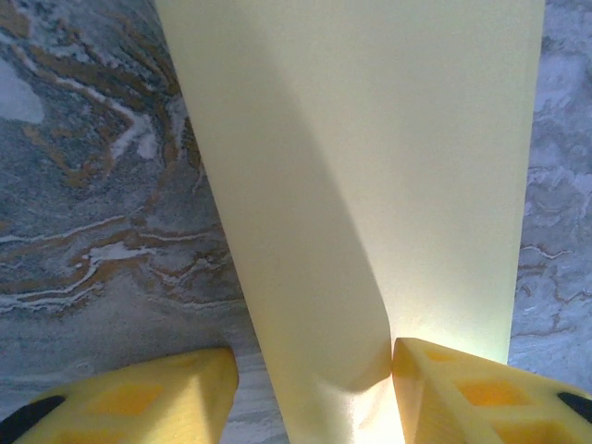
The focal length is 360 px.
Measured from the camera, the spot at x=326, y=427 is 10.6 cm away.
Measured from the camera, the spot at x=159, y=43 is 6.2 cm away.
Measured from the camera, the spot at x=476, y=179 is 10.0 cm away.
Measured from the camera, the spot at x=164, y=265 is 7.5 cm away.
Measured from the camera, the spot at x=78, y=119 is 6.1 cm away.
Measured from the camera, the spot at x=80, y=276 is 7.0 cm away.
